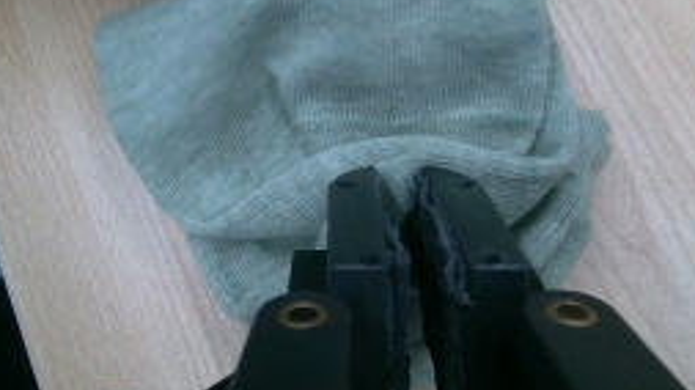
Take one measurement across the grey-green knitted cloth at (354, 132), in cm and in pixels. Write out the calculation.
Actual size ~ 6.8 cm
Endpoints: (153, 194), (563, 69)
Size in the image = sqrt((563 - 153)**2 + (194 - 69)**2) = 429 px
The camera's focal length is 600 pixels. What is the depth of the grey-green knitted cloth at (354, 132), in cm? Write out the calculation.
Depth = focal length * actual size / size in the image = 600 * 6.8 / 429 = 9.5 cm
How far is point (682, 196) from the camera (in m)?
0.121
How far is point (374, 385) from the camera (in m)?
0.068
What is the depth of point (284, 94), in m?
0.093
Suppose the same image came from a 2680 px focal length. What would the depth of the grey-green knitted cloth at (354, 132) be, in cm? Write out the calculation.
Depth = focal length * actual size / size in the image = 2680 * 6.8 / 429 = 42.5 cm
